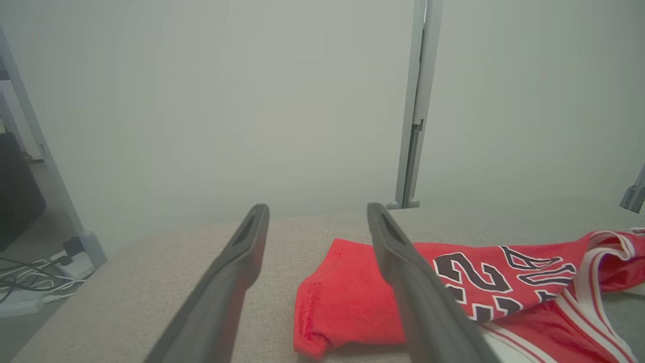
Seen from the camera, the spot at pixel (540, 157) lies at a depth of 83 centimetres.
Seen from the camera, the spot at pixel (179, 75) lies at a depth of 60 centimetres.
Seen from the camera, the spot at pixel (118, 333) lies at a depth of 27 centimetres.
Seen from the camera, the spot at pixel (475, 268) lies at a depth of 27 centimetres.
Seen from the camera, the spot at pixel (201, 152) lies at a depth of 68 centimetres.
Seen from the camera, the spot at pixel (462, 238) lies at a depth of 40 centimetres.
